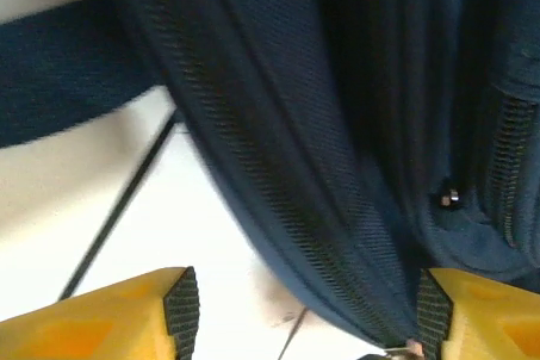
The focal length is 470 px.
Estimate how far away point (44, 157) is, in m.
0.097
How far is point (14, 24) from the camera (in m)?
0.083
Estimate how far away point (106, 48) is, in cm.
9.3
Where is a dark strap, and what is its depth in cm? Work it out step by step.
Location: (5, 99)
Edge pixels: (11, 21), (41, 136)
Apparent size = sqrt((41 - 11)^2 + (136 - 21)^2) = 119 px
Real size ≈ 2.2 cm
Depth = focal length * real size / apparent size = 470 * 2.2 / 119 = 8.7 cm
